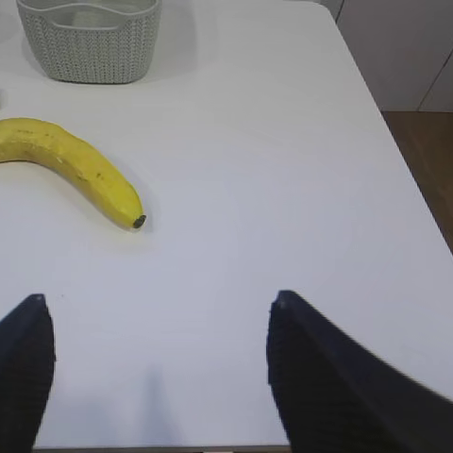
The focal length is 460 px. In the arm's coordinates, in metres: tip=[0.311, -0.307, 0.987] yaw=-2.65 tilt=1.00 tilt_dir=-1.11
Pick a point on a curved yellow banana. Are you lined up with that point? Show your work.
Curved yellow banana: at (49, 160)
Spot straight below the gripper: (137, 429)
Error right in the picture ≈ -0.084 m
Error up in the picture ≈ 0.227 m
Picture right, in the arm's axes = (cos(yaw), sin(yaw)) = (cos(-2.65), sin(-2.65)) = (-0.882, -0.472)
Picture up, in the arm's axes = (-sin(yaw), cos(yaw)) = (0.472, -0.882)
Move = error right × picture right + error up × picture up = -0.084 × (-0.882, -0.472) + 0.227 × (0.472, -0.882) = (0.181, -0.161) m
Goal = tip + move = (0.311, -0.307) + (0.181, -0.161) = (0.492, -0.468) m
Length of the move = √(0.181² + (-0.161)²) = 0.242 m
Lined up (within 0.02 m)? 0.242 ≥ 0.02, so no
